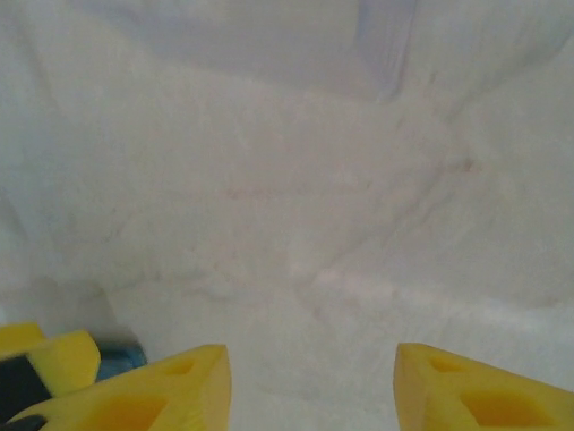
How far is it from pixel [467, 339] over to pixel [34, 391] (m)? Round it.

around 0.16 m

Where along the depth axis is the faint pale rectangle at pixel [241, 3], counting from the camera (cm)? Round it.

around 16 cm

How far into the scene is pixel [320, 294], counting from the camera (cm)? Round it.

around 19 cm

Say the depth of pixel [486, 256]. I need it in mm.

around 153 mm

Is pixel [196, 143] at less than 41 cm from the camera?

yes

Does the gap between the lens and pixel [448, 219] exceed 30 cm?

no

